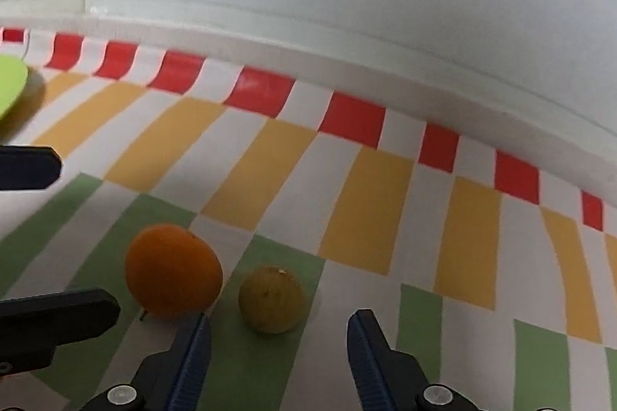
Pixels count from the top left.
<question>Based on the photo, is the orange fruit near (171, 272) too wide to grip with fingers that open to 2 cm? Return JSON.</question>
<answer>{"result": true}</answer>
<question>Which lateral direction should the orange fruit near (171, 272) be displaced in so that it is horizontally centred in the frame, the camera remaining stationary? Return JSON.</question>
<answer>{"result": "right"}</answer>
